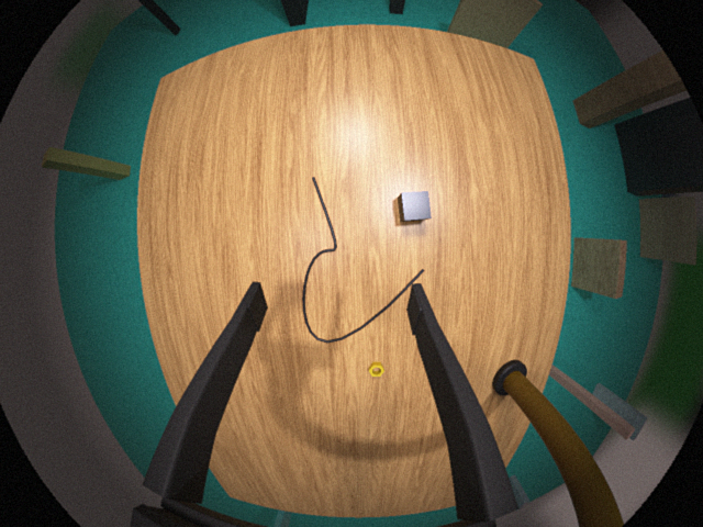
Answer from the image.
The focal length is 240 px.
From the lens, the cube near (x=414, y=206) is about 13.4 inches away.
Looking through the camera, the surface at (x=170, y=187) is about 15.3 inches away.
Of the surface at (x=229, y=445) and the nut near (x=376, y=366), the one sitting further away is the surface at (x=229, y=445).
